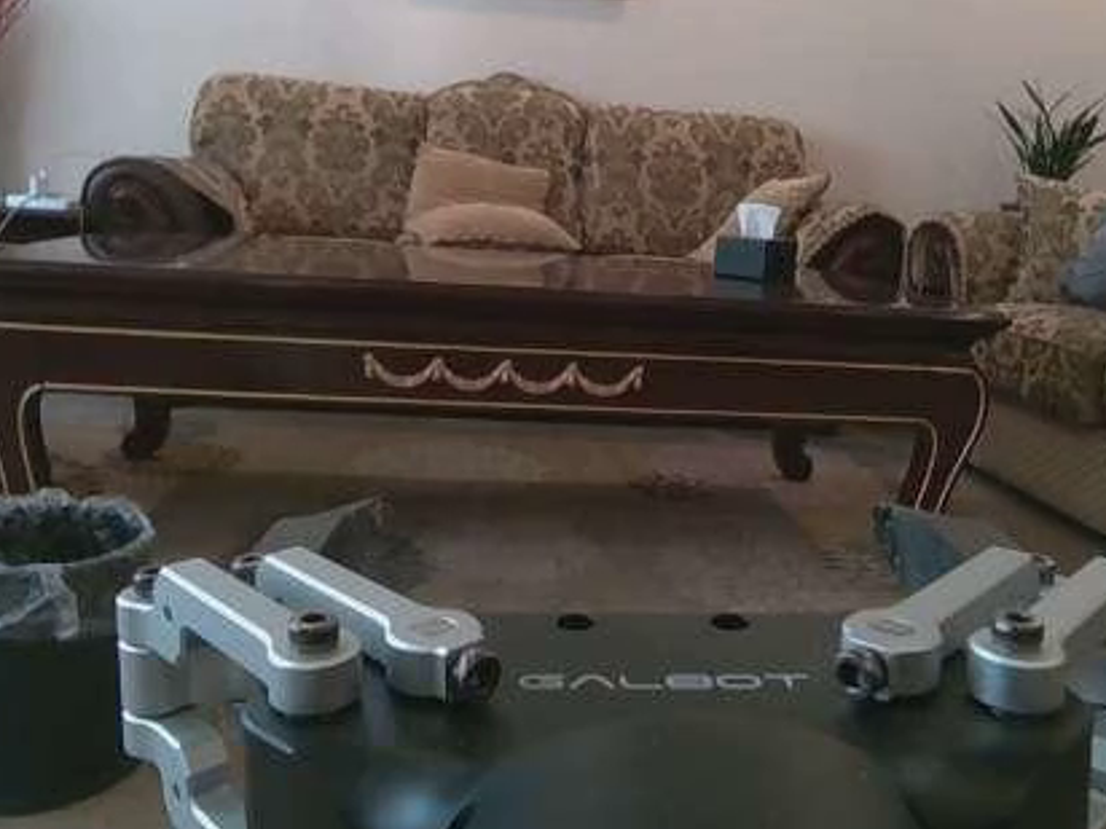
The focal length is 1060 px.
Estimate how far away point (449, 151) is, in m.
3.476
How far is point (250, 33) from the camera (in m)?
3.693
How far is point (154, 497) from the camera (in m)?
2.102
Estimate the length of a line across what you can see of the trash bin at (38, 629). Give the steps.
True span ≈ 34.8 cm
Edges: (30, 496), (49, 809)
Apparent span = √((49 - 30)² + (809 - 496)²) = 314 px
